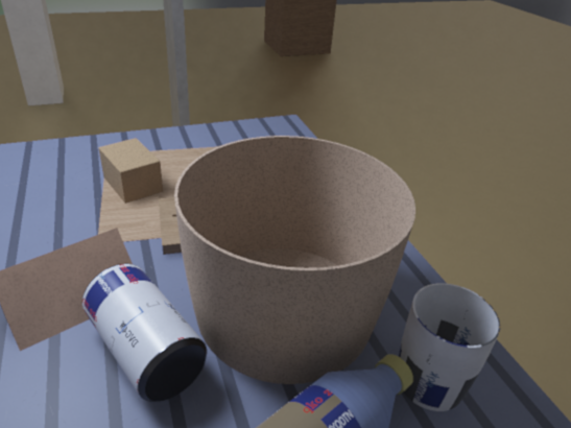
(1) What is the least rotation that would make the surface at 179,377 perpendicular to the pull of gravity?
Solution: About 90 degrees.
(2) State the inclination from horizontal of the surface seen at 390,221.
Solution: About 86 degrees.
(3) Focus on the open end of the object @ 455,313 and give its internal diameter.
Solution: About 6.6 centimeters.
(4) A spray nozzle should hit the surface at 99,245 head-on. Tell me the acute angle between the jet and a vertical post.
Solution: About 45 degrees.
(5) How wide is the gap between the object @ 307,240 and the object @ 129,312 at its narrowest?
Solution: About 1.2 centimeters.
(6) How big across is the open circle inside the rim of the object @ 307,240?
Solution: About 20.5 centimeters.
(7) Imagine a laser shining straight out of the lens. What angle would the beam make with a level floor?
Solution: About 36 degrees.
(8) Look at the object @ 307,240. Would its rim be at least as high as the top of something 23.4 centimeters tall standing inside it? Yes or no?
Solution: No.
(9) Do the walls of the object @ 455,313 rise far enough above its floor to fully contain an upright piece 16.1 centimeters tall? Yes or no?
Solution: No.
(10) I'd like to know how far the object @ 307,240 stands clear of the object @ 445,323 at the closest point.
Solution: About 2.1 centimeters.
